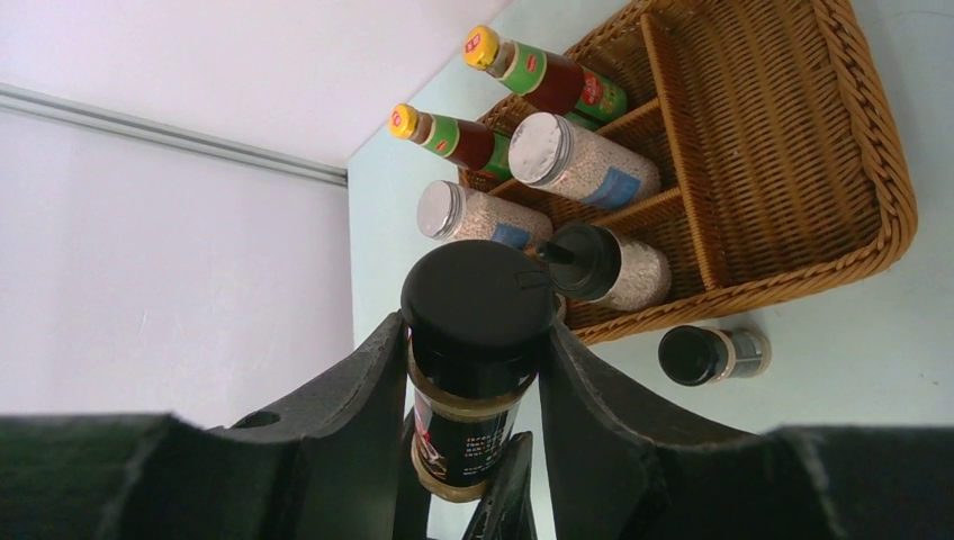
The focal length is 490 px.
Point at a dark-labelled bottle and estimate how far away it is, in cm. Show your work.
Location: (458, 140)
Endpoints: (447, 159), (459, 119)
Size in pixels = √((459 − 447)² + (159 − 119)²) = 42 px
Real size ≈ 4.2 cm
Depth = focal length × real size / size in pixels = 490 × 4.2 / 42 = 49.0 cm
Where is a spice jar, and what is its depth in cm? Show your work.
Location: (567, 162)
Endpoints: (570, 197), (599, 135)
Size in pixels = √((599 − 570)² + (197 − 135)²) = 68 px
Real size ≈ 5.5 cm
Depth = focal length × real size / size in pixels = 490 × 5.5 / 68 = 39.6 cm
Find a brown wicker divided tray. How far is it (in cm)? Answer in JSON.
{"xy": [780, 216], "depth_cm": 37.7}
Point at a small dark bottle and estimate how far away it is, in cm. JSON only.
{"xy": [478, 312], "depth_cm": 12.1}
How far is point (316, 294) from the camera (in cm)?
96.5
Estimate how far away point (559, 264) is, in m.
0.40
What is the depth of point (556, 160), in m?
0.36
